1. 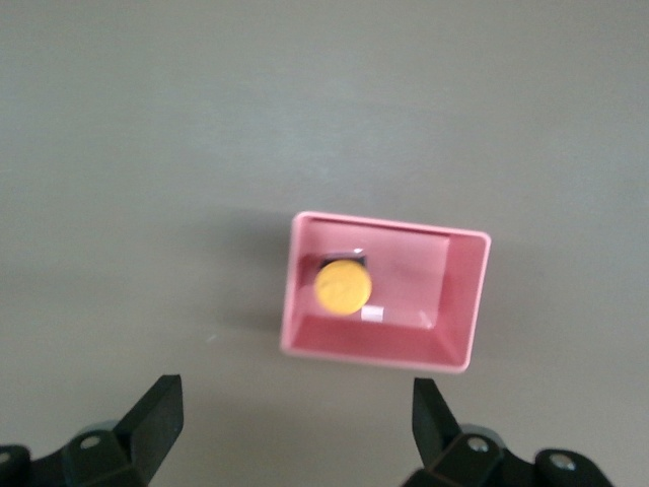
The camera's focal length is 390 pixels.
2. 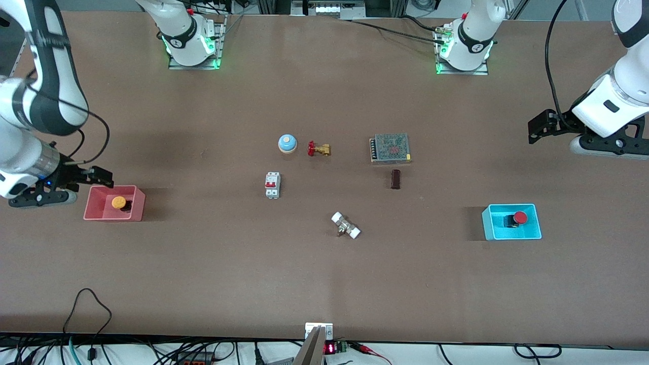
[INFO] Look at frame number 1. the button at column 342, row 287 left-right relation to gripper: right
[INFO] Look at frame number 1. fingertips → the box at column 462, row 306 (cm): 19.4
